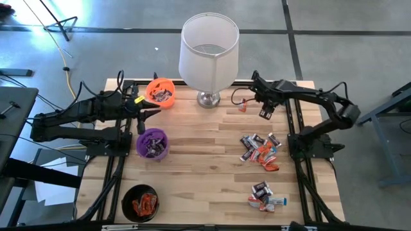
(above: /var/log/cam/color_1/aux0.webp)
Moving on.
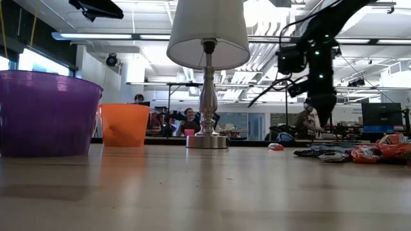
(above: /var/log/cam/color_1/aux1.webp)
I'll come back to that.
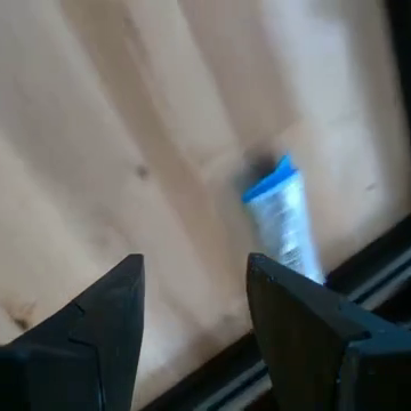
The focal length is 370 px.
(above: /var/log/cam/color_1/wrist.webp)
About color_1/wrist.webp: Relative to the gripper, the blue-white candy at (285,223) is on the right.
